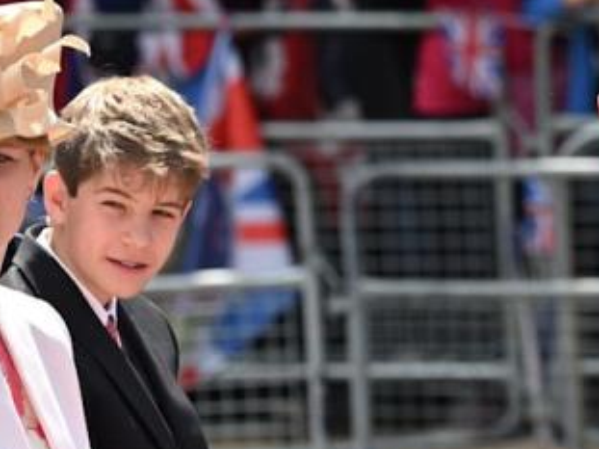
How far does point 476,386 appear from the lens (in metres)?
15.3

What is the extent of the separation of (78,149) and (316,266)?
24.4 feet

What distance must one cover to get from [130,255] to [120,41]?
418 inches

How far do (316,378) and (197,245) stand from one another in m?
1.90

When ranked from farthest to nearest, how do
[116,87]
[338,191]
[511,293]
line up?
[338,191] > [511,293] > [116,87]

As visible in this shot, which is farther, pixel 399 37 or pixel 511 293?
pixel 399 37

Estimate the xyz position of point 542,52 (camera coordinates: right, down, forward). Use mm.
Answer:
(726, -513, 18215)

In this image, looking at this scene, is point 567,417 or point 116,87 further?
point 567,417

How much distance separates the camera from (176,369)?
27.9ft

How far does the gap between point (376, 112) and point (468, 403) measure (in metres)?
3.58

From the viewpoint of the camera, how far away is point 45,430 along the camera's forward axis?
7.40 meters

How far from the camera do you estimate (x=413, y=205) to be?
51.9 feet

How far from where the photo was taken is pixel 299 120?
62.5 ft

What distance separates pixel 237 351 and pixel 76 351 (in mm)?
7185

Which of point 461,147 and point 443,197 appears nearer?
point 443,197

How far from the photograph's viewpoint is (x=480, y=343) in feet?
49.6

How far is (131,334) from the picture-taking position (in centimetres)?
824

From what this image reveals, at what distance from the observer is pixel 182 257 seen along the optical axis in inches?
663

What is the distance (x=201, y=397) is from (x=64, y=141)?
24.2ft

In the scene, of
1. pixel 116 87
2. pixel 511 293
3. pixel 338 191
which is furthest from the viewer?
pixel 338 191

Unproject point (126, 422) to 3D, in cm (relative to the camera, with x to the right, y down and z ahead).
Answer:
(-23, 26, 802)

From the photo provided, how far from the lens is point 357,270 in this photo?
49.4 ft

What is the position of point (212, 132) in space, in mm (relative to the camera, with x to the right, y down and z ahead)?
(-258, -275, 18153)
